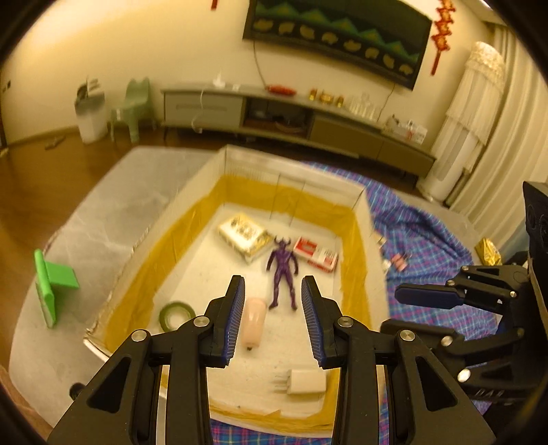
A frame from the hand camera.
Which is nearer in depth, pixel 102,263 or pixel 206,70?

pixel 102,263

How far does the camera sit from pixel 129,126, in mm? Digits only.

1320

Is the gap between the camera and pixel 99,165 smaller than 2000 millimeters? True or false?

True.

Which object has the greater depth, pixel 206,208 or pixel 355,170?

pixel 355,170

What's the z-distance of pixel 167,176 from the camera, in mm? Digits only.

426

